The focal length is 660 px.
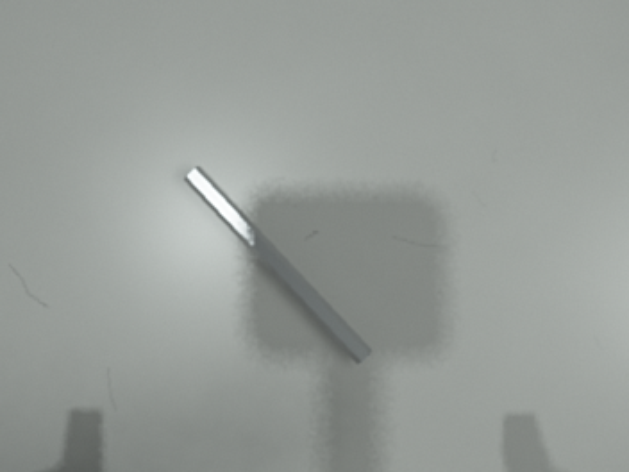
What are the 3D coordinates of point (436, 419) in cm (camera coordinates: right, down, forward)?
(3.2, 4.7, 17.6)

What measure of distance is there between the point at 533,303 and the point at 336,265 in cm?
5.3

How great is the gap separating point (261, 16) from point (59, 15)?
0.053 metres

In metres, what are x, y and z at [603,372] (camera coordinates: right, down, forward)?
(0.076, 0.036, 0.179)

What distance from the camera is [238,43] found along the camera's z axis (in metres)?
0.173

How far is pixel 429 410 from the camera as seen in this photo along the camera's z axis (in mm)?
176

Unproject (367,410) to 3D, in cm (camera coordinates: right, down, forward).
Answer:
(1.4, 4.5, 17.4)

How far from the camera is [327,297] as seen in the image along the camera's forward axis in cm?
17.4

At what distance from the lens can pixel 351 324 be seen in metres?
0.174

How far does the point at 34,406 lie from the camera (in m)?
0.168

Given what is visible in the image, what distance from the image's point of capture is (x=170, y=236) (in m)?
0.171

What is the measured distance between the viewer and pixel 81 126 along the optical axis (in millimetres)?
170

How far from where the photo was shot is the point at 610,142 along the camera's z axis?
0.180 metres

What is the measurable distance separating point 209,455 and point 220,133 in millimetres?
83

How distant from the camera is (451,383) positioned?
176 millimetres
